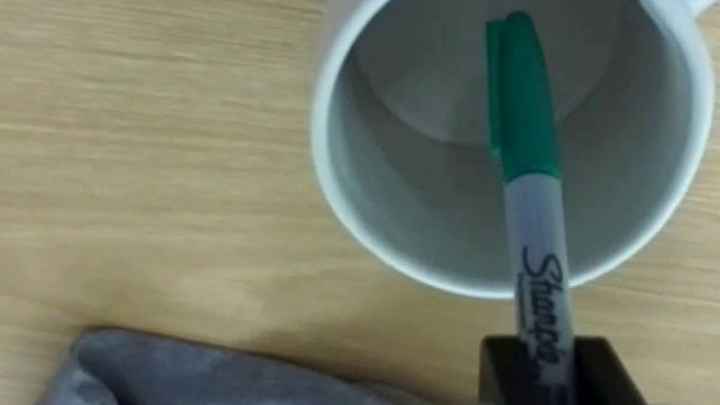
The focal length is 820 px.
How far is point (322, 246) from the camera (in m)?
0.32
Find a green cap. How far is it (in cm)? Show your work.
Pixel: (519, 95)
Edge pixels: (487, 100), (550, 94)
Apparent size = sqrt((550 - 487)**2 + (100 - 94)**2) = 63 px
Real size ~ 1.5 cm
Distance = focal length * real size / apparent size = 820 * 1.5 / 63 = 19.5 cm
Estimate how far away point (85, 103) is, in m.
0.28
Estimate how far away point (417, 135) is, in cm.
28.7
